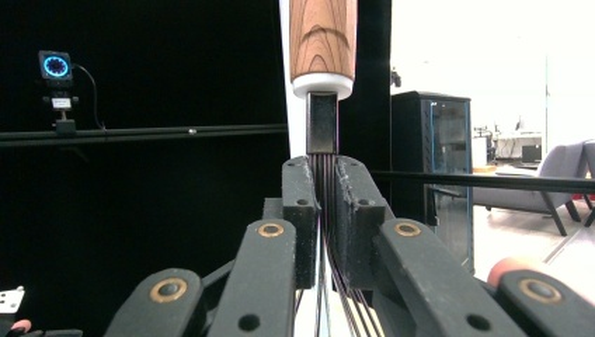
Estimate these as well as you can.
the wooden handle observed depth (meters) ... 0.11
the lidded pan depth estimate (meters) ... Can't see any lidded pan
the spot at (218, 40) camera range (meters) ... 1.20
the spot at (246, 62)–the spot at (577, 160) distance (meters) ... 2.94
